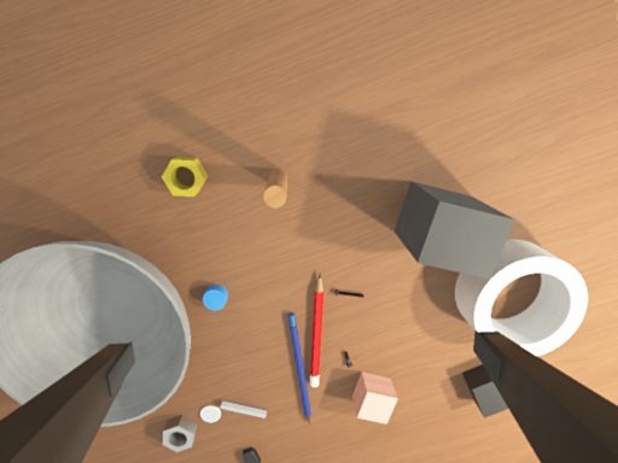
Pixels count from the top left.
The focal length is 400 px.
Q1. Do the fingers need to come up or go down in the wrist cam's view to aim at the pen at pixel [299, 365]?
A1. down

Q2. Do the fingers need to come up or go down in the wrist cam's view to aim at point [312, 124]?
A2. up

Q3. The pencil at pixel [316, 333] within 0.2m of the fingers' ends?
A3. No

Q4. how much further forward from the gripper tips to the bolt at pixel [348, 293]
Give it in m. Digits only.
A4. 0.274

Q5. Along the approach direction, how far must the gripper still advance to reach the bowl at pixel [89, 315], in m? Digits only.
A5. 0.272

